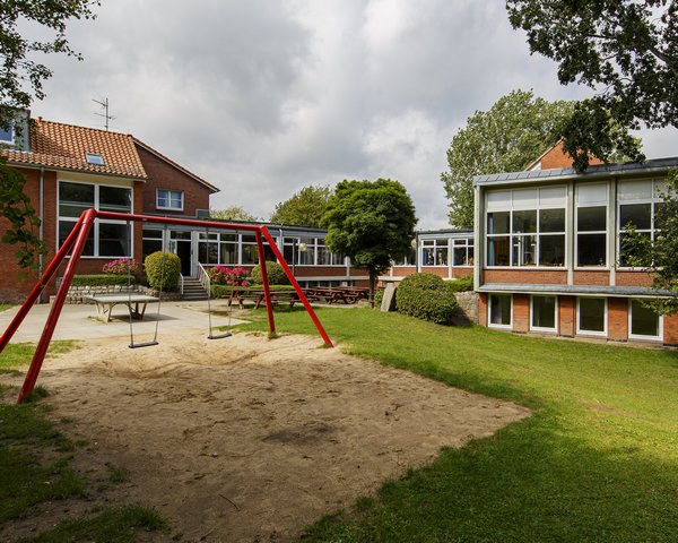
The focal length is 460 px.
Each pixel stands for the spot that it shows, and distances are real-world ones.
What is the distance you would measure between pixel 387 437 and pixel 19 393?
546cm

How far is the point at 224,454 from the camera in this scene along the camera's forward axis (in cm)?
496

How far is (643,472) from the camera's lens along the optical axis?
181 inches

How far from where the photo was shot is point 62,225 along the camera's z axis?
76.1 ft

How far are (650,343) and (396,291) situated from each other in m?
9.84

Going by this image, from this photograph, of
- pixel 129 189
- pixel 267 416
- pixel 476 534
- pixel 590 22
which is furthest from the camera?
pixel 129 189

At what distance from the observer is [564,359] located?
594 inches

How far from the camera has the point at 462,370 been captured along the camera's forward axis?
372 inches

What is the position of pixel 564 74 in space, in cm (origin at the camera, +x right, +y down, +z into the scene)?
(911, -797, 1848)

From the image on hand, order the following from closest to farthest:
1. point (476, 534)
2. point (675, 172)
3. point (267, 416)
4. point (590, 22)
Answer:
point (476, 534), point (267, 416), point (675, 172), point (590, 22)

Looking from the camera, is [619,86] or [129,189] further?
[129,189]

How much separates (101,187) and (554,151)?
2487 centimetres

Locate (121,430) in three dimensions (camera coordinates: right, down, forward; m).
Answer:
(-2.64, 1.93, 5.55)

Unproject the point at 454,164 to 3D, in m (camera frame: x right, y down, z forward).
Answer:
(11.91, -10.98, 47.06)

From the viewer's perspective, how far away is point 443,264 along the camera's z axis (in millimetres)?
36469

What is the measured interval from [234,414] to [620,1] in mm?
19745

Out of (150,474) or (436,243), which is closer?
(150,474)

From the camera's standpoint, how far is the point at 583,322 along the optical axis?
18.2 m

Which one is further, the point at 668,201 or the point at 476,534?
the point at 668,201

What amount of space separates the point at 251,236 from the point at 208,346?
847 inches

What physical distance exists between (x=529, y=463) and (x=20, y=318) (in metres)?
7.74

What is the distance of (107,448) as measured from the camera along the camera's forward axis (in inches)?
197

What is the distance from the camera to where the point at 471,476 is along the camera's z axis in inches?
172
